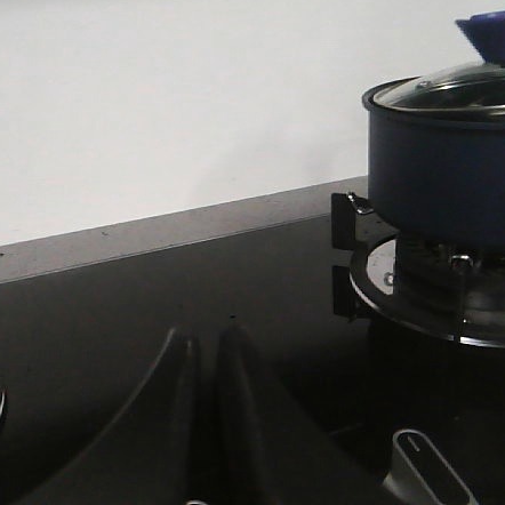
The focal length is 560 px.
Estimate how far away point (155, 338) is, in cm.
39.7
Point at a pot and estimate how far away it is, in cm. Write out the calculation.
Location: (473, 151)
Endpoints: (469, 19), (469, 248)
Span in pixels = 248 − 19 = 229 px
Actual span ≈ 14.0 cm
Distance from the camera = focal length × actual span / span in pixels = 560 × 14.0 / 229 = 34.2 cm
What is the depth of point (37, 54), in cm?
53.0
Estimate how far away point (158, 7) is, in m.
0.550
